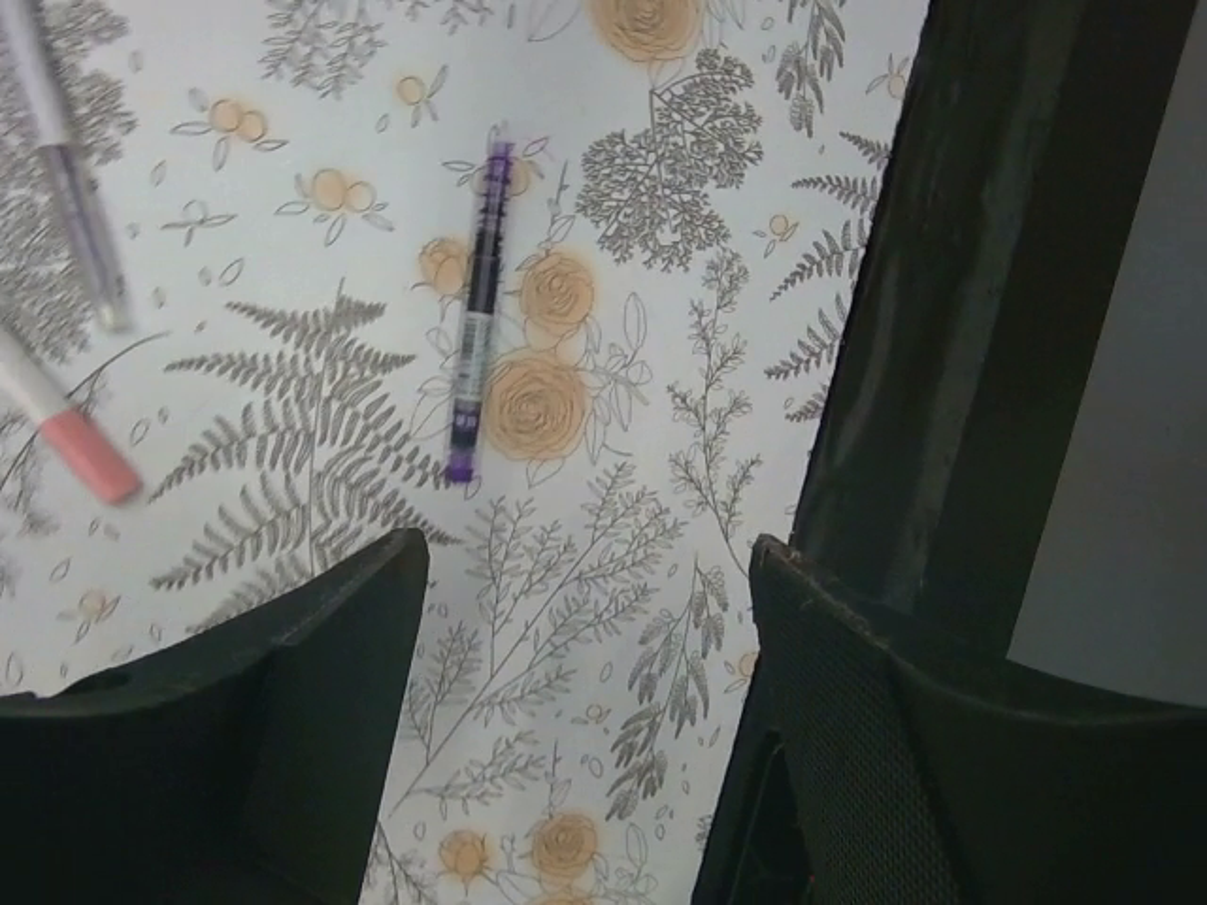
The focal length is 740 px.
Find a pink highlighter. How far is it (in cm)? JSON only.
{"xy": [65, 428], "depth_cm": 22.6}
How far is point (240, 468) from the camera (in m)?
0.246
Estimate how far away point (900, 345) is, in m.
0.300
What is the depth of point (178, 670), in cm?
7.8
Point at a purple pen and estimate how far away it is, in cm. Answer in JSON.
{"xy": [487, 246], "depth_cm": 24.8}
